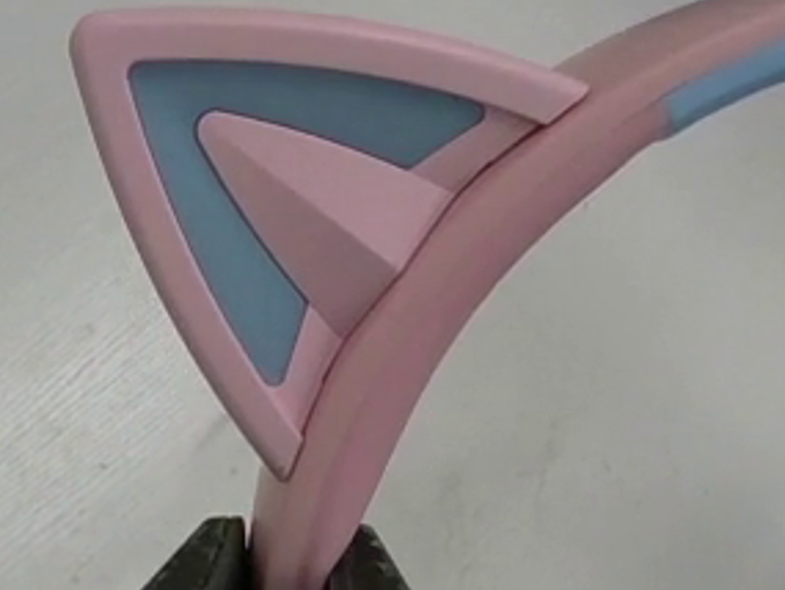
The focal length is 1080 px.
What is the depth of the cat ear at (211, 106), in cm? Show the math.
True size ≈ 4.0 cm
Endpoints: (96, 16), (408, 261)
Apparent size = √((408 - 96)² + (261 - 16)²) = 397 px
Distance from the camera = focal length · true size / apparent size = 1080 · 4.0 / 397 = 10.9 cm
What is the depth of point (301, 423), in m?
0.120
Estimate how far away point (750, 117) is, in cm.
63.7
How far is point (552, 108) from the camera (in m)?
0.112
